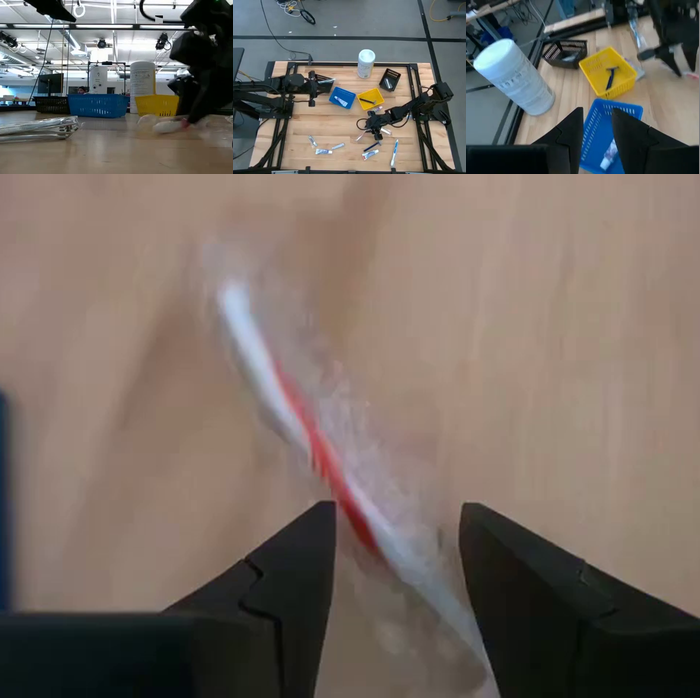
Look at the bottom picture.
For a student exercise: find the displacement, in the gripper frame, from the fingertips to the wrapped toothbrush at <335, 489>. No need to be exact. Reply in plain English.
Answer: For the jaws to reach the wrapped toothbrush at <335, 489>, they need to travel 17 millimetres to the left, 1 millimetre up and 13 millimetres forward.
